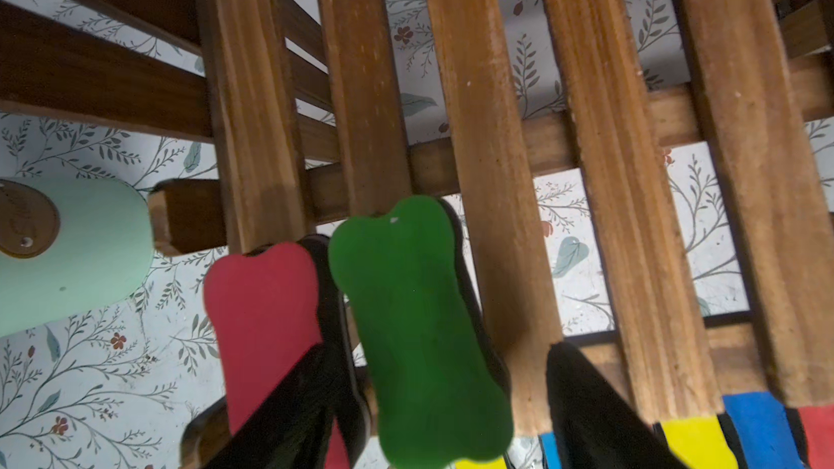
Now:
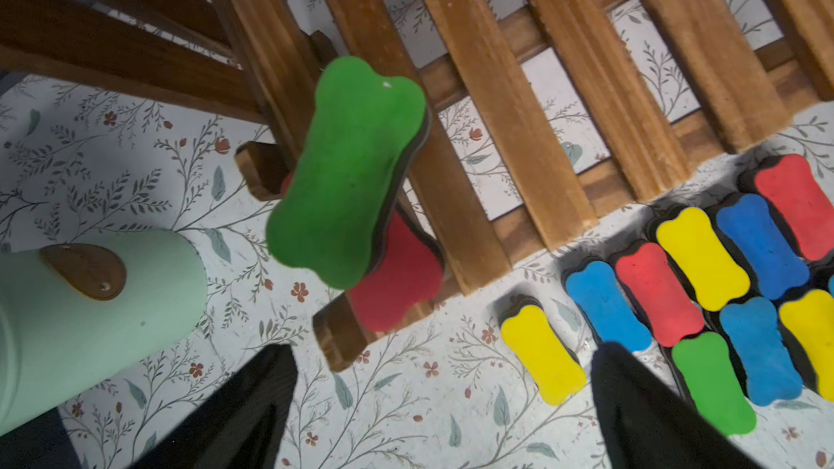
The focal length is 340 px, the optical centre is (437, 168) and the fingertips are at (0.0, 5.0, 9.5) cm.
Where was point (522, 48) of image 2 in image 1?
[543, 162]
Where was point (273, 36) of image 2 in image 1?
[250, 50]
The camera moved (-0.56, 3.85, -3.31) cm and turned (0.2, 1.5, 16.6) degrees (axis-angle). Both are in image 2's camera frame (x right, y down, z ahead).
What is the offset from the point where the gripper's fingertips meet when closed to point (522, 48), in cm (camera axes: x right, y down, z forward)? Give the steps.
In image 1: (543, 162)
Lens distortion: small, but non-square pixels can throw off triangulation
Depth ≈ 15.1 cm
Right of the camera ≈ 3.8 cm
Down from the camera ≈ -5.0 cm
From the fingertips = (right, down, depth) − fingertips = (3.8, -5.0, 15.1) − (0.0, 5.0, 9.5) = (3.8, -10.0, 5.6) cm
Would the fingertips close on that exact spot? no
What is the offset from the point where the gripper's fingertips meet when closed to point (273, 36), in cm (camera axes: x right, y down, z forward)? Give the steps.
In image 1: (250, 50)
Lens distortion: small
With the camera's turn undone = (250, 50) rotated by (-0.2, -1.5, -16.6) degrees = (212, 110)
Parallax in y = 110 − 36 = 74 px
Pixels from centre = 110 − 168 = -58 px
Depth = (focal length × move down − pixels from centre × move ahead) / parallax = (340 × 3.85 − (-58) × (-3.31)) / 74 = (1309 − 191.98) / 74 = 1117.02 / 74 = 15.1 cm
Right of the camera ≈ -7.3 cm
Down from the camera ≈ -5.5 cm
From the fingertips = (right, down, depth) − fingertips = (-7.3, -5.5, 15.1) − (0.0, 5.0, 9.5) = (-7.3, -10.5, 5.6) cm
Would the fingertips close on that exact spot? no
